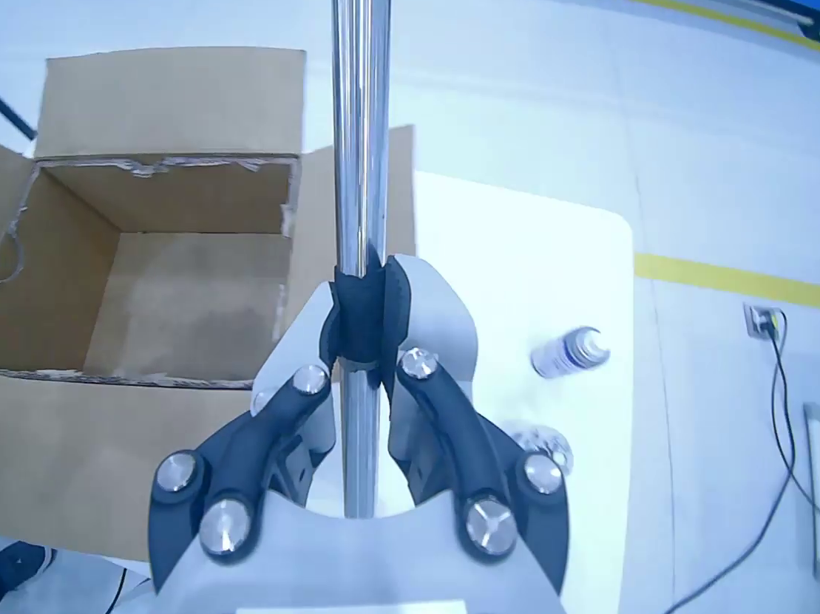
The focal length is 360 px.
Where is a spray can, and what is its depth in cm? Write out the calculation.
Location: (581, 349)
Edge pixels: (560, 337), (577, 371)
Span in the image = sqrt((577 - 560)**2 + (371 - 337)**2) = 38 px
Real span ~ 4.0 cm
Depth = focal length * real span / span in the image = 360 * 4.0 / 38 = 37.9 cm
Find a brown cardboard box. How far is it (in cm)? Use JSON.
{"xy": [105, 290], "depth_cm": 48.8}
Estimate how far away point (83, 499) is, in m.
0.254
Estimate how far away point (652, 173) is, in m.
1.249
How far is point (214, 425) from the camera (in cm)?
27.4
